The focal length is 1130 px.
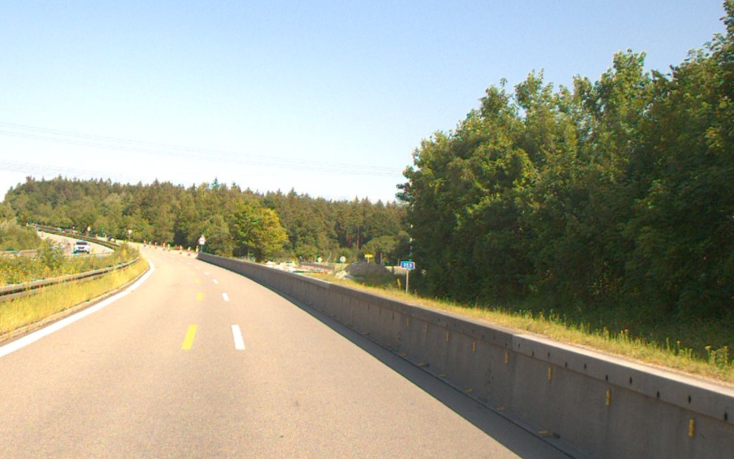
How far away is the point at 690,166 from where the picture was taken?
30815mm

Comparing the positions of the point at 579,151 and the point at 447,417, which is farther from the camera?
the point at 579,151

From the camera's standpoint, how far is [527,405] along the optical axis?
424 inches

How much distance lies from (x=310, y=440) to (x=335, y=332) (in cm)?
1237

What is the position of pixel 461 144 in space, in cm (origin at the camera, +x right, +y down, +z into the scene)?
(479, -411, 5865)

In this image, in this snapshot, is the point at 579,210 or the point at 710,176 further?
the point at 579,210

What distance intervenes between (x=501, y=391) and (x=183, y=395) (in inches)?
131

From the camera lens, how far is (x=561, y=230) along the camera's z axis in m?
40.5

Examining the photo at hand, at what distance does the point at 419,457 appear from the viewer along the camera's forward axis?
8519 mm

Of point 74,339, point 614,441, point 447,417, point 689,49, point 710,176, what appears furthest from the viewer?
point 689,49

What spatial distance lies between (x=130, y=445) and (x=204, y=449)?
1.93 ft

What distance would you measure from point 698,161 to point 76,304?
53.1ft

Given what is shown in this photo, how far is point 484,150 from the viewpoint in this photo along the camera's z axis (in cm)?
4992

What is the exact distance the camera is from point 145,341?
1884 cm

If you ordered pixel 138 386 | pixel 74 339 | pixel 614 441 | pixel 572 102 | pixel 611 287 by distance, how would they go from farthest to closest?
pixel 572 102 > pixel 611 287 > pixel 74 339 > pixel 138 386 > pixel 614 441

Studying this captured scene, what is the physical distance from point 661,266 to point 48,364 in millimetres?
20393

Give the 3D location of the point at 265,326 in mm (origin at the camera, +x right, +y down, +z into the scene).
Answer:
(-2096, 1907, 23329)

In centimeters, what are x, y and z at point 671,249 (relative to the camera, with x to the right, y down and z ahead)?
(784, 49, 3028)

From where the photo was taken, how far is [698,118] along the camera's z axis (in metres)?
31.7

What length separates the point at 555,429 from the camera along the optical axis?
385 inches

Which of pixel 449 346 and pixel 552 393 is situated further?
pixel 449 346

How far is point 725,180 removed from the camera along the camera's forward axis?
2676 cm

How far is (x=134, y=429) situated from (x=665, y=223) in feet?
72.2
